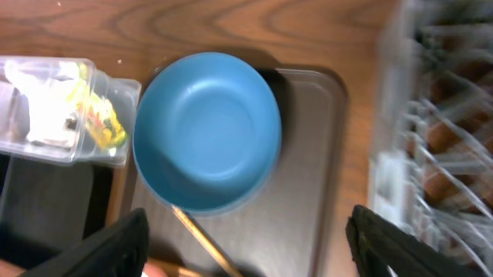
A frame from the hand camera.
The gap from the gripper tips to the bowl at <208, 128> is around 0.274 m.
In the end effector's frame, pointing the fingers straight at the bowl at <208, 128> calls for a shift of 0.053 m left and 0.066 m down.
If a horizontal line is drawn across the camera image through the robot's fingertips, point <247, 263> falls below it.
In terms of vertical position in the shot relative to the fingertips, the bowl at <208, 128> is further up.
